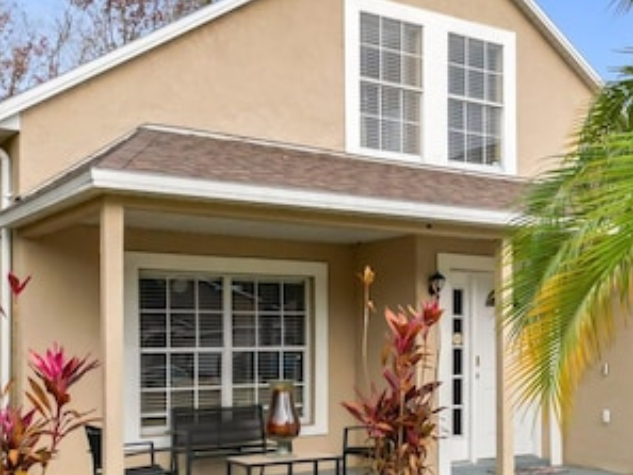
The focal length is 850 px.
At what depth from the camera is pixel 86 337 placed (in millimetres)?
9087

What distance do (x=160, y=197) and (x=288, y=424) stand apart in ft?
11.2

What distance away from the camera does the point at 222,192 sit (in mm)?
7162

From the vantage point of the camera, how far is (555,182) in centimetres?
428

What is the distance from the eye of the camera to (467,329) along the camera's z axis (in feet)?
33.1

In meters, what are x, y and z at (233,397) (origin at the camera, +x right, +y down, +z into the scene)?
(-0.94, 1.84, 9.84)

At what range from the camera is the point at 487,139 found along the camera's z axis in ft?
36.4

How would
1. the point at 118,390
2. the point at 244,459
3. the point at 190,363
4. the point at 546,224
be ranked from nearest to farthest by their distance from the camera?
the point at 546,224, the point at 118,390, the point at 244,459, the point at 190,363

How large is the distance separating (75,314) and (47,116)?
196cm

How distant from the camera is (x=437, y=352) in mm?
8936

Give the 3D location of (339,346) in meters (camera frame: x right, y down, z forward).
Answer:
(0.29, 1.32, 10.29)

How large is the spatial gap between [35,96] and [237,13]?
7.80ft

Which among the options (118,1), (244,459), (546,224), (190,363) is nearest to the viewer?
(546,224)

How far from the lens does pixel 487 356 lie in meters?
10.2

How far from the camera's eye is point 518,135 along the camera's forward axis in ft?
36.9

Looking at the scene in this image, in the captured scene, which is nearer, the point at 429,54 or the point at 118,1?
the point at 429,54

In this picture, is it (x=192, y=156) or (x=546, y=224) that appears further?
(x=192, y=156)

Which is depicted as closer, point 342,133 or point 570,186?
point 570,186

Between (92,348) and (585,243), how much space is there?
7.05m

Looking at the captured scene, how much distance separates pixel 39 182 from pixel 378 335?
12.9 feet

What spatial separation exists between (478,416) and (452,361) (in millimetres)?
860

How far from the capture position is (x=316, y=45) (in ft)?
33.4

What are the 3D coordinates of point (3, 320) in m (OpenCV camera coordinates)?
(-3.08, 0.86, 9.02)
